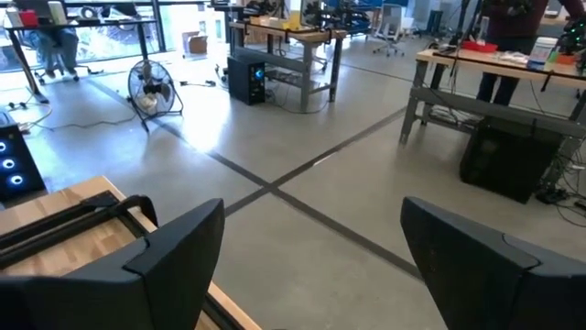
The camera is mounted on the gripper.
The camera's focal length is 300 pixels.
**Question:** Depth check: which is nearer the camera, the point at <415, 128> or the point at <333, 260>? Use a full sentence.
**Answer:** Looking at the point at <415, 128> and the point at <333, 260>, the camera sits closer to the point at <333, 260>.

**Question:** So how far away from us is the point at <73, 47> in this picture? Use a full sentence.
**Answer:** In this image, the depth of the point at <73, 47> is roughly 3.76 metres.

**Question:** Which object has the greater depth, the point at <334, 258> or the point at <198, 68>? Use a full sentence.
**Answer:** Of the point at <334, 258> and the point at <198, 68>, the more remote from the camera is the point at <198, 68>.

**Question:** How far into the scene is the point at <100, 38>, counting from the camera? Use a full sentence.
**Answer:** Along the camera's viewing axis, the point at <100, 38> is 4.41 metres out.

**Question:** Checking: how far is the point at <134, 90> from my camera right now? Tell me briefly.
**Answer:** The depth of the point at <134, 90> is 3.04 metres.

